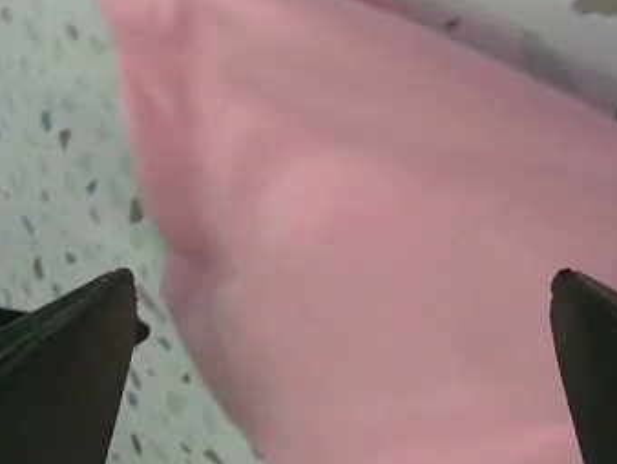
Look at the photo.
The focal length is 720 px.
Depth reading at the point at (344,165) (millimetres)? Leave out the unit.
220

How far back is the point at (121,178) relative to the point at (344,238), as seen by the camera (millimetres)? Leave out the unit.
166

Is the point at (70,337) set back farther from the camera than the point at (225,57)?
No

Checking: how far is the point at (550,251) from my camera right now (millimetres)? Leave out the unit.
184

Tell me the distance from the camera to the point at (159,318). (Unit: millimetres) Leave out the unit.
426

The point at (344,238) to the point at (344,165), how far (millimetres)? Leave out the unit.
25

